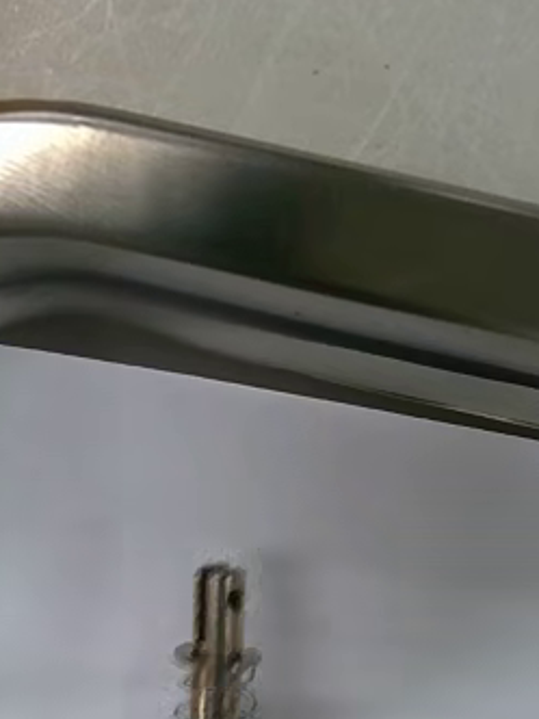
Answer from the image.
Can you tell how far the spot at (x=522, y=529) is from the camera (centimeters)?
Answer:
11.7 centimeters or so.
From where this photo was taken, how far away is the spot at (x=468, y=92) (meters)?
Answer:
The depth is 0.109 meters.
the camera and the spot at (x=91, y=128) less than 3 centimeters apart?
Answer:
Nope
